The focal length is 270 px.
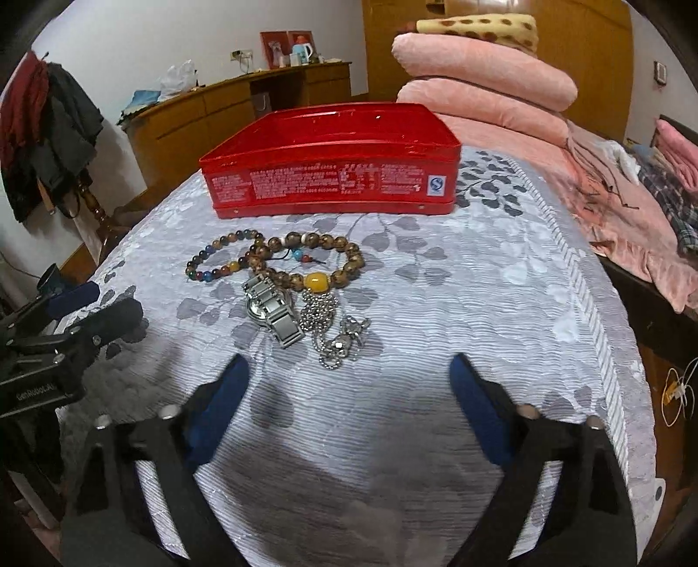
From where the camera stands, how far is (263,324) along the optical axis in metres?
0.161

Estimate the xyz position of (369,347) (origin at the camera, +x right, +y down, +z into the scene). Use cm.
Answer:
(1.1, 3.4, 14.7)

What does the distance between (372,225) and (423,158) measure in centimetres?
7.2

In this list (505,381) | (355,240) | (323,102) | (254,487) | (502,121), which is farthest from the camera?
(323,102)

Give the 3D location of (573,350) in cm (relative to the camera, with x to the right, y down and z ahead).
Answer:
(14.7, 4.2, 12.6)

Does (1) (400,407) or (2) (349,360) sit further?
(2) (349,360)

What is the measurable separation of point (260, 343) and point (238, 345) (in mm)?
14

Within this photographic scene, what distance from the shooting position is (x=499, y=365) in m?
0.130

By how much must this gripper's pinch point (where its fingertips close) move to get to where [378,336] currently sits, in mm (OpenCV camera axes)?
(15, -7, 22)

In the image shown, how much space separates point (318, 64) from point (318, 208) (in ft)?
7.864

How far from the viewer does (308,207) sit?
0.239 meters

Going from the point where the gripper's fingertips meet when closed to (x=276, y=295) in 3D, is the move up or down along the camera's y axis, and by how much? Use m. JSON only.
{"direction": "up", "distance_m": 0.031}

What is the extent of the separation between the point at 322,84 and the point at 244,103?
2.959 feet

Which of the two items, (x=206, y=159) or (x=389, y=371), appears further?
(x=206, y=159)

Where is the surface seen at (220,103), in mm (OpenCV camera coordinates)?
(-811, -1139, 1236)

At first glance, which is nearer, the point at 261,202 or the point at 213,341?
the point at 213,341

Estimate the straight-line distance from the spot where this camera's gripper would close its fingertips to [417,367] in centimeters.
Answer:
3.7

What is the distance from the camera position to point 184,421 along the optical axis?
6.4 centimetres

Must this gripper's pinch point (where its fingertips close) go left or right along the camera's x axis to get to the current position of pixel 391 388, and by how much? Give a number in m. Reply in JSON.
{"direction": "right", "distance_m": 0.020}

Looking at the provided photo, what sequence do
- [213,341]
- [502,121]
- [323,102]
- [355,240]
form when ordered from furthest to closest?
[323,102] > [502,121] > [355,240] > [213,341]

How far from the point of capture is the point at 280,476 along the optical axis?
10.0 centimetres

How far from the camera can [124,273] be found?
0.210 meters

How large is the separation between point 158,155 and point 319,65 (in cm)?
159.9

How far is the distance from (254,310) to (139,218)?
163.4 centimetres

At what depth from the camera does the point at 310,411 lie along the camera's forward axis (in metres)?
0.123

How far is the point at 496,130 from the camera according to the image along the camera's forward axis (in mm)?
651

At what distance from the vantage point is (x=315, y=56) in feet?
5.708
